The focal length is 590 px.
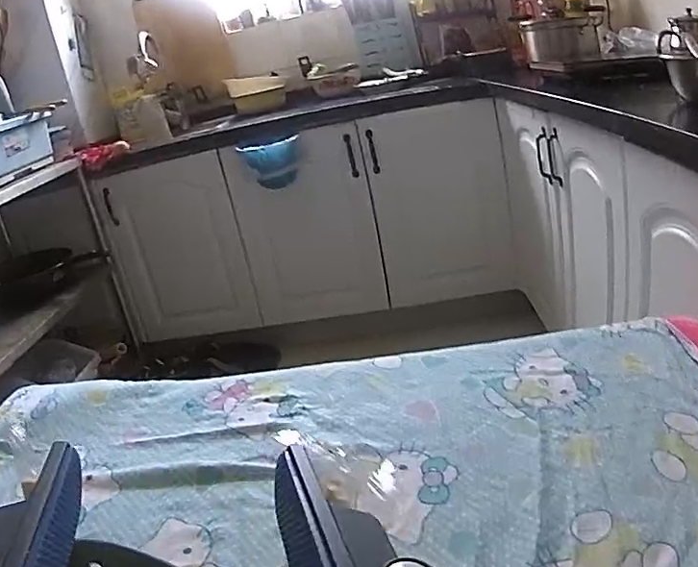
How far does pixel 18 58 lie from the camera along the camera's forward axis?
1.745 metres

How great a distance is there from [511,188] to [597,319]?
25.68 inches

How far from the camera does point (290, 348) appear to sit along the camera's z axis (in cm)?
187.2

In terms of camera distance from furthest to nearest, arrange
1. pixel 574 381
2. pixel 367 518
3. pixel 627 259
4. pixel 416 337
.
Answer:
1. pixel 416 337
2. pixel 627 259
3. pixel 574 381
4. pixel 367 518

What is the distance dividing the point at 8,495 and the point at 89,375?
40.59 inches

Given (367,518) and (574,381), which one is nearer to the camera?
(367,518)

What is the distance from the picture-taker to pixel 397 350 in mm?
1756

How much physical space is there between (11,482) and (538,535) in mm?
467

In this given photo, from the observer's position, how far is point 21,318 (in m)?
1.369

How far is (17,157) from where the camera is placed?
1.418m

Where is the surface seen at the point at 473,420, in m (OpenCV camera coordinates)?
(0.108, 0.111, 0.481)

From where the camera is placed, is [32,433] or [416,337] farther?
[416,337]

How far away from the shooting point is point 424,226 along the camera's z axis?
5.710 ft

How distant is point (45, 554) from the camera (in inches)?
2.93

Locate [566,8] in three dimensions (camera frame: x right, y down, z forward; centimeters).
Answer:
(76.3, -87.1, 168.9)

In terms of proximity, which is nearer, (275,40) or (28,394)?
(28,394)

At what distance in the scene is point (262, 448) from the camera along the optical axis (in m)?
0.486

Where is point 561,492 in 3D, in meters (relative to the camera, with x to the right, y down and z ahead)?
(0.159, 0.141, 0.384)

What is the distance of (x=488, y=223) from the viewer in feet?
5.681

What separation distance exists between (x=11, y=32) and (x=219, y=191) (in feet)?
3.281

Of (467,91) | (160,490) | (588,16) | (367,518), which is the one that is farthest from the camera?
(467,91)

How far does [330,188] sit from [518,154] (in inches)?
21.73

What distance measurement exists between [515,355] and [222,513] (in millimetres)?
316
